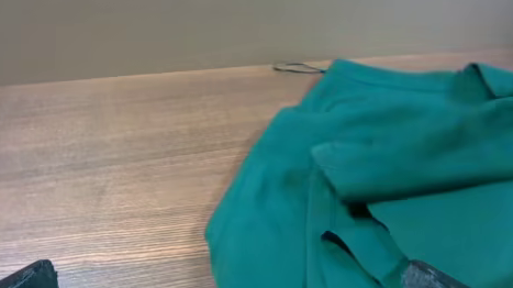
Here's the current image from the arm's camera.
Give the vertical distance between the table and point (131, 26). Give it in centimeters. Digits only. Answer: 7.8
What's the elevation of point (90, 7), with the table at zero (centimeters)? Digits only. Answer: 11.0
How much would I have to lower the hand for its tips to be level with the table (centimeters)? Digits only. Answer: 15.1
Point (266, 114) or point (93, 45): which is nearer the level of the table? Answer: point (266, 114)
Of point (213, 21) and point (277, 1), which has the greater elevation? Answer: point (277, 1)
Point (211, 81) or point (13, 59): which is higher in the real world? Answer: point (13, 59)
